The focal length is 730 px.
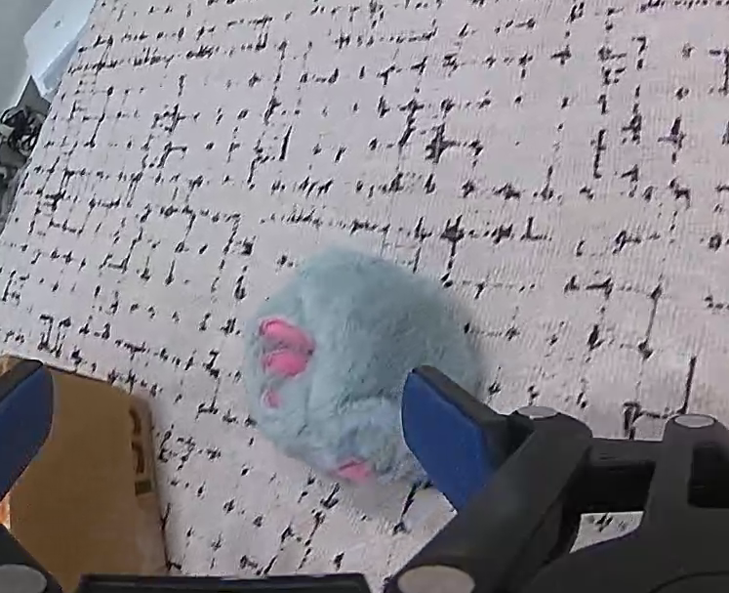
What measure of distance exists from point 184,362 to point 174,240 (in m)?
0.078

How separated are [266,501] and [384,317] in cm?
12.1

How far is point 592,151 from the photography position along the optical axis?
0.290 m

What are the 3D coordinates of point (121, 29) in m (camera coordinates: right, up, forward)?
(-0.181, 0.201, 0.504)

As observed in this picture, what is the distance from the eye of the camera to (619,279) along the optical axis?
265 mm

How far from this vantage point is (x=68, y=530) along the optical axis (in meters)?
0.300

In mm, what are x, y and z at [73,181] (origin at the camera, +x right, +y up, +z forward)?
(-206, 80, 486)

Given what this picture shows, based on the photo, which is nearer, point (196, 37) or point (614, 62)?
point (614, 62)

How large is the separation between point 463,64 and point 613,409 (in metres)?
0.179

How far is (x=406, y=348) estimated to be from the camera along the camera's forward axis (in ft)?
0.848

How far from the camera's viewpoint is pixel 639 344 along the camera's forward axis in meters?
0.252

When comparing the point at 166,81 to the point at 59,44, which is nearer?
the point at 166,81

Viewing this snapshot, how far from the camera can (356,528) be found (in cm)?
29.6

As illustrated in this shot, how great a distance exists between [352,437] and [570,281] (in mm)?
104

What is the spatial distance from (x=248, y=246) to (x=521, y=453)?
311mm

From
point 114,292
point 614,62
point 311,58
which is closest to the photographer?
point 614,62

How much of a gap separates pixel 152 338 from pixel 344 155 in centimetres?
15.0

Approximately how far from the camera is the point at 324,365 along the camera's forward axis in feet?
0.843

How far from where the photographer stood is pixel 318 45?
1.299 ft

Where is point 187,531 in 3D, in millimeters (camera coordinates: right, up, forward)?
(-85, -121, 349)

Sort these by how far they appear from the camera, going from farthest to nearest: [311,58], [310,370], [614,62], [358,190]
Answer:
[311,58] → [358,190] → [614,62] → [310,370]

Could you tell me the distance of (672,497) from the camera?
3.00 inches
